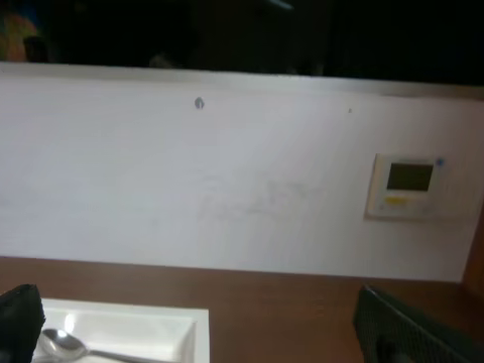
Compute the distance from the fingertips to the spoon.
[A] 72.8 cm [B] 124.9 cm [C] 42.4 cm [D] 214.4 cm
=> [C] 42.4 cm
